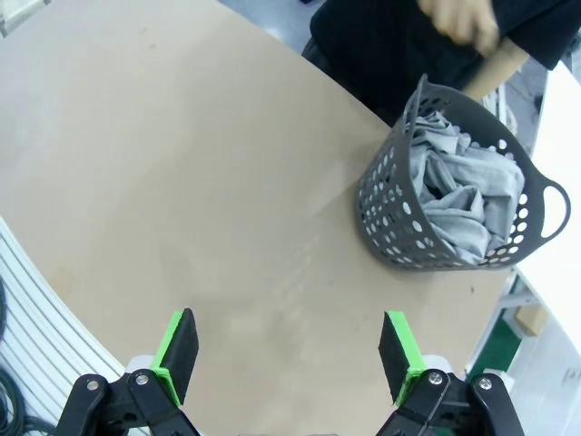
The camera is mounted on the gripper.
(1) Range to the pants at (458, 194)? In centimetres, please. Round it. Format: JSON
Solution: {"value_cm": 41}
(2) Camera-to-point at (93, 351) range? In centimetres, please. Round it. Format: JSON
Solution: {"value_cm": 39}
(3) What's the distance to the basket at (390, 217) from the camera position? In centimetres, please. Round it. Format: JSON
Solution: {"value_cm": 39}
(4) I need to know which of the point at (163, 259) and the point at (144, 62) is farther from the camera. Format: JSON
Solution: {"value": "point at (144, 62)"}
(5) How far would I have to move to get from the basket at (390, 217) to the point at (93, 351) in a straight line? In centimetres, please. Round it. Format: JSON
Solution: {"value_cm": 45}
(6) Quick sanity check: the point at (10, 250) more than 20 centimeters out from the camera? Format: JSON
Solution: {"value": true}
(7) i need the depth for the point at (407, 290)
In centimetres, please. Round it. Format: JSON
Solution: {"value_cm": 51}
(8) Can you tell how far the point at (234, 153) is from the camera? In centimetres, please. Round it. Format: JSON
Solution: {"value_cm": 50}
